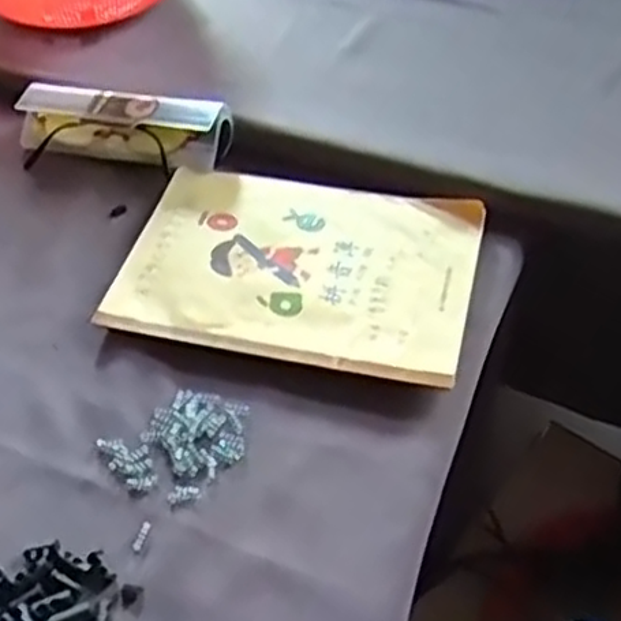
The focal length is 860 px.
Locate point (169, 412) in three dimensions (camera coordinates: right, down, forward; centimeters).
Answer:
(-7.6, 5.5, 46.7)

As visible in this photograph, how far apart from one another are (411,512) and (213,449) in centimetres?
10.7

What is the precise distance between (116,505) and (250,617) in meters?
0.089

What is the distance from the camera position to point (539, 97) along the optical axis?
69.7 cm

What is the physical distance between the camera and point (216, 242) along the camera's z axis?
542mm

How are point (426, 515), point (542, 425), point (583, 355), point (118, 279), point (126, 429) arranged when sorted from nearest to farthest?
point (426, 515), point (126, 429), point (118, 279), point (583, 355), point (542, 425)

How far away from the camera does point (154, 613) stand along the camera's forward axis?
396mm

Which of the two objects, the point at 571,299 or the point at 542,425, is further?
the point at 542,425

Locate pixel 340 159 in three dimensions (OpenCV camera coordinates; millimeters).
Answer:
(21, -105, 594)

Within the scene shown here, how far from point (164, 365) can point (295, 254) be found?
0.108 meters

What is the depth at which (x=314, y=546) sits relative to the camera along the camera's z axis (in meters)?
0.417

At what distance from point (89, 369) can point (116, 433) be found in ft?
0.161

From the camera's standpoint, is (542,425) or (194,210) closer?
(194,210)

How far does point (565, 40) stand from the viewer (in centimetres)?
71.1

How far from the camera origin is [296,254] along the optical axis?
1.754 feet

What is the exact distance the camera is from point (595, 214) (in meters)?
0.537

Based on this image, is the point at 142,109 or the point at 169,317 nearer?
the point at 169,317

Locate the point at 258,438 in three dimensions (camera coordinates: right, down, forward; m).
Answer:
(-0.027, 0.067, 0.457)

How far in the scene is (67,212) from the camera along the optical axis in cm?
58.7

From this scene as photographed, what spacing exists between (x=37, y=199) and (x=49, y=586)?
294 mm

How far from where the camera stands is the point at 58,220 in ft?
1.917

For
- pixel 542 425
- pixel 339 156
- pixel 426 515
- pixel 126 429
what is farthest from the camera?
pixel 542 425

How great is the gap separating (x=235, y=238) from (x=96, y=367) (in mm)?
119
